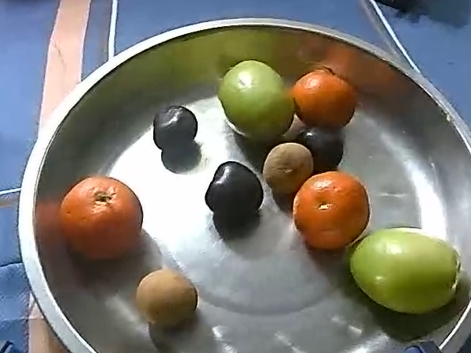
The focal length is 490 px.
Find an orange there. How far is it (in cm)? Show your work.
Position in the image: (325, 99)
Endpoints: (295, 83), (351, 117)
Size in the image = √((351 - 295)² + (117 - 83)²) = 66 px
Real size ≈ 3.6 cm
Distance = focal length · real size / size in the image = 490 · 3.6 / 66 = 26.7 cm
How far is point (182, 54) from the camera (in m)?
0.28
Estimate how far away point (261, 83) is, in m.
0.25
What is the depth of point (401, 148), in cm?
26.5
